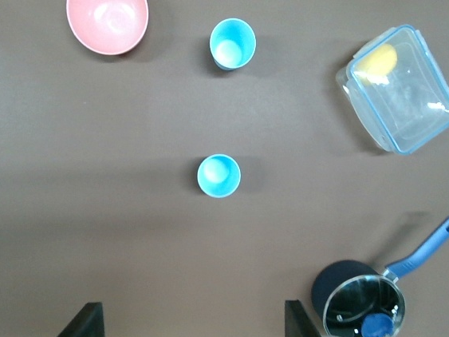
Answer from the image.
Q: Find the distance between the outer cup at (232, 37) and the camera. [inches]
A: Around 22.0 in.
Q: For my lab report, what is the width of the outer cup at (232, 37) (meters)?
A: That'd be about 0.080 m.
